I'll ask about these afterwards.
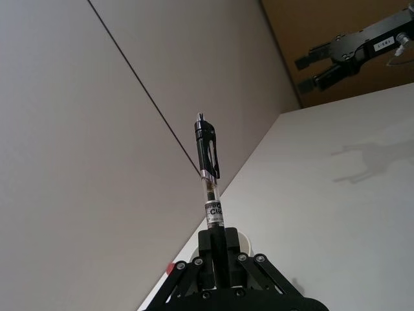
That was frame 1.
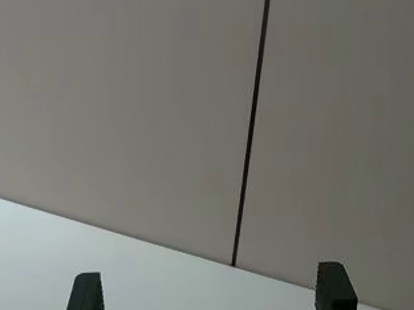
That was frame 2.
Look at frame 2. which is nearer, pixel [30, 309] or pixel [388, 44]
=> Pixel [388, 44].
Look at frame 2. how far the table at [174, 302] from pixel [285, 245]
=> 122 millimeters.
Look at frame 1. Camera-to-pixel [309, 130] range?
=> 670 millimeters.
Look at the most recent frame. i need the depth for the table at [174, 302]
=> 508 millimeters.
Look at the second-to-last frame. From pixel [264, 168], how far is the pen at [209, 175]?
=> 460 millimeters.
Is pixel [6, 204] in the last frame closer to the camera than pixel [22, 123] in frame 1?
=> No.
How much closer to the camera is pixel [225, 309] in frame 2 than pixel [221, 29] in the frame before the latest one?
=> 193 millimeters.
